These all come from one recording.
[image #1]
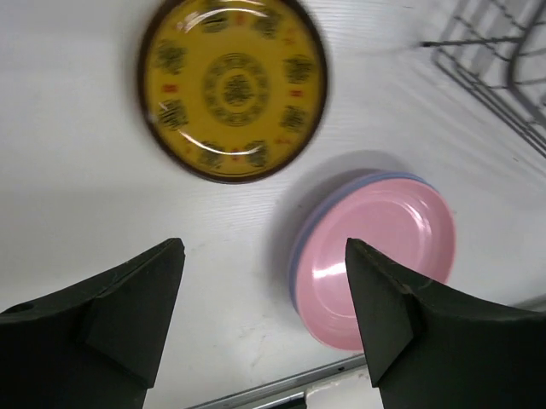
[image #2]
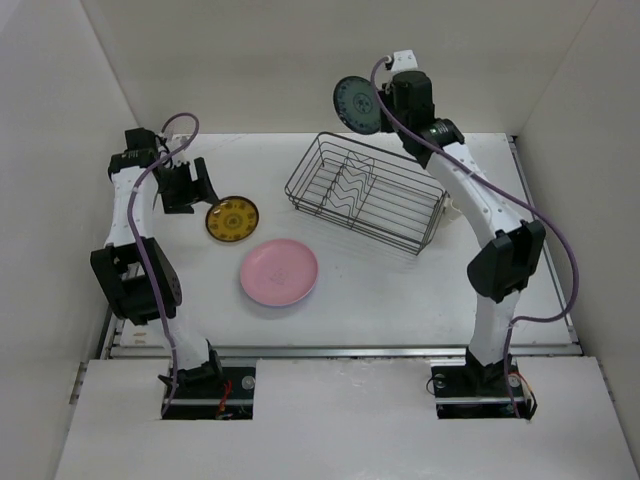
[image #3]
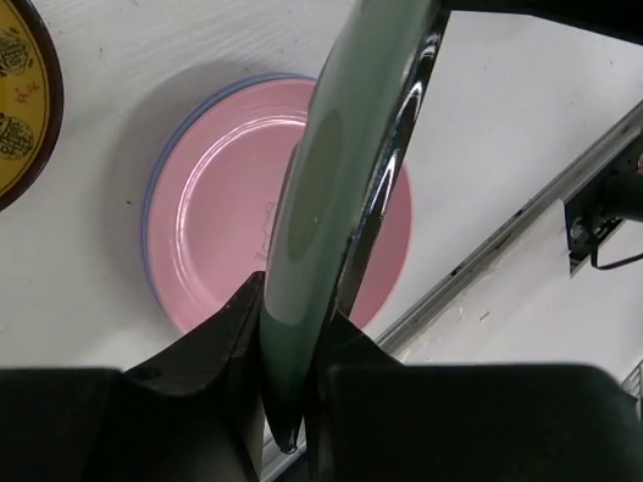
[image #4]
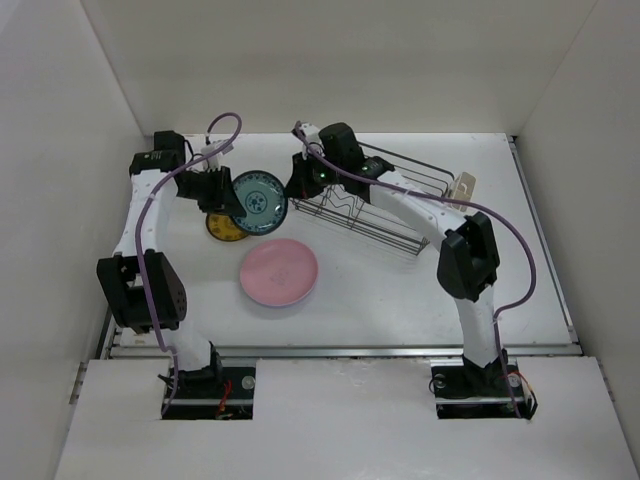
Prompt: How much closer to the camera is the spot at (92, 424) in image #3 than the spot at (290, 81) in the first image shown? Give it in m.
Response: 0.240 metres

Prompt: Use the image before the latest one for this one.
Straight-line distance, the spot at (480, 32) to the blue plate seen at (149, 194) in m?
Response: 0.334 metres

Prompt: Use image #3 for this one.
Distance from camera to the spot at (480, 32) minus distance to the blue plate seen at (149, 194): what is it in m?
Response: 0.158 metres

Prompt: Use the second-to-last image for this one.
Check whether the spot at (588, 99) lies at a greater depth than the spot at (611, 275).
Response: no

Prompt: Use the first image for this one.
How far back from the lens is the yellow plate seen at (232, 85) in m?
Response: 0.257 metres

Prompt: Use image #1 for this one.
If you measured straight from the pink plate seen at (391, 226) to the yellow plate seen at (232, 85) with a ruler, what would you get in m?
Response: 0.225 metres

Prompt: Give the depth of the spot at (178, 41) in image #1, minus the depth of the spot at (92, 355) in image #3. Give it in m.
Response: -0.072 metres

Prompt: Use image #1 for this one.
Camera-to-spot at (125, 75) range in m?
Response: 0.232 metres

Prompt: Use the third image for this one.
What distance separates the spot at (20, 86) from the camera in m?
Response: 0.235 metres

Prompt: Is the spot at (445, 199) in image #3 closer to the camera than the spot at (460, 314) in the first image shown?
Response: no

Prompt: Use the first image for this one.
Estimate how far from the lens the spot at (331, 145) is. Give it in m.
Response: 0.318 metres

